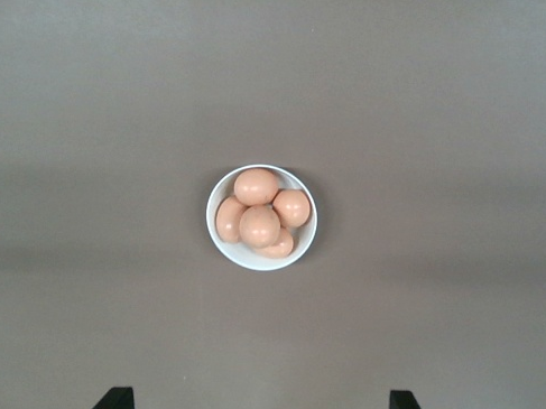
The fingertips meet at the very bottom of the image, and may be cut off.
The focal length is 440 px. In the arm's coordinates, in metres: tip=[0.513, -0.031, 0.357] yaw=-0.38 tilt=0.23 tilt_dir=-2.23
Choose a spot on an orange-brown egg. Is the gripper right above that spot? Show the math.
Orange-brown egg: at (293, 206)
Going straight down, the gripper lands at: (299, 197)
Offset right in the image ≈ -0.007 m
Offset up in the image ≈ -0.008 m
Image right, in the arm's axes = (cos(yaw), sin(yaw)) = (cos(-0.38), sin(-0.38)) = (0.929, -0.371)
Image up, in the arm's axes = (-sin(yaw), cos(yaw)) = (0.371, 0.929)
Move = offset right × image right + offset up × image up = -0.007 × (0.929, -0.371) + (-0.008) × (0.371, 0.929) = (-0.009, -0.005) m
Goal = tip + move = (0.513, -0.031) + (-0.009, -0.005) = (0.504, -0.036) m
Distance to move = √((-0.009)² + (-0.005)²) = 0.010 m
Lined up (within 0.02 m)? 0.010 < 0.02, so yes
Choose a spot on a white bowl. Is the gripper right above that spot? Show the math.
White bowl: at (238, 253)
Going straight down, the gripper lands at: (299, 197)
Offset right in the image ≈ -0.071 m
Offset up in the image ≈ -0.067 m
Image right, in the arm's axes = (cos(yaw), sin(yaw)) = (cos(-0.38), sin(-0.38)) = (0.929, -0.371)
Image up, in the arm's axes = (-sin(yaw), cos(yaw)) = (0.371, 0.929)
Move = offset right × image right + offset up × image up = -0.071 × (0.929, -0.371) + (-0.067) × (0.371, 0.929) = (-0.091, -0.036) m
Goal = tip + move = (0.513, -0.031) + (-0.091, -0.036) = (0.422, -0.067) m
Distance to move = √((-0.091)² + (-0.036)²) = 0.098 m
Lined up (within 0.02 m)? 0.098 ≥ 0.02, so no
